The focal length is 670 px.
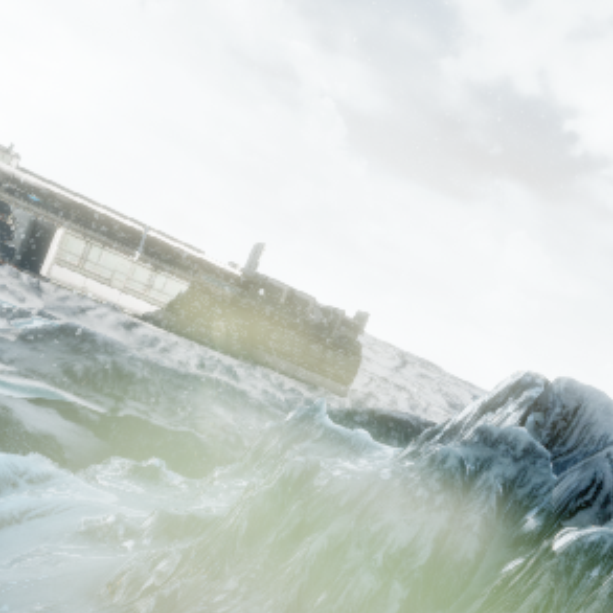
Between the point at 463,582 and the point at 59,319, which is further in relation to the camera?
the point at 59,319

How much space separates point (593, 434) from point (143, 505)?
6.44m

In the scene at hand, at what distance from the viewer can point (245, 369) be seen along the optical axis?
114 feet

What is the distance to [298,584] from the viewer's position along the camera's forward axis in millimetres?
5816

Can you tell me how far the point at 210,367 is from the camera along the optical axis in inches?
1316

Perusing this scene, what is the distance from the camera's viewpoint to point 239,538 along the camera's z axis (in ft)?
21.3

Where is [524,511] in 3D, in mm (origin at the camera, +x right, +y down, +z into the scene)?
(2234, 2128, 6621)

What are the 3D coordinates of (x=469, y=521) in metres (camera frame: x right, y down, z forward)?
(1.61, 2.15, 6.37)

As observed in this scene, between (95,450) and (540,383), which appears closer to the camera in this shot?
(540,383)

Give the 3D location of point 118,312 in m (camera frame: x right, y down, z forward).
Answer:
(-9.50, 0.54, 34.15)

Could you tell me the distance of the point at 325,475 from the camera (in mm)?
6880

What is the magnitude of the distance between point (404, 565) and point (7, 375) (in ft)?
49.4

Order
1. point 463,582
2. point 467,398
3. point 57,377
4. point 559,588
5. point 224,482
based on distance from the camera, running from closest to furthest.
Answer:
point 559,588
point 463,582
point 224,482
point 57,377
point 467,398

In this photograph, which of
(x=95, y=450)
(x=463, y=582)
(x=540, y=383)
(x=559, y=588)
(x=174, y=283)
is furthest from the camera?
(x=174, y=283)

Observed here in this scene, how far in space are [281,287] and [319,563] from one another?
35.0m

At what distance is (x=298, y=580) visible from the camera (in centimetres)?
583

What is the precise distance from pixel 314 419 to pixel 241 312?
27470 mm

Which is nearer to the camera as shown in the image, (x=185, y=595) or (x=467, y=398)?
(x=185, y=595)

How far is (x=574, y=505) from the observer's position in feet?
19.7

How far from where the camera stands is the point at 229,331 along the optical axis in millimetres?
38269

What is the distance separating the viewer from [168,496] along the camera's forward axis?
34.7 feet

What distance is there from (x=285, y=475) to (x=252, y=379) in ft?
92.0

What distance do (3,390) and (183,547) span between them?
1201 centimetres
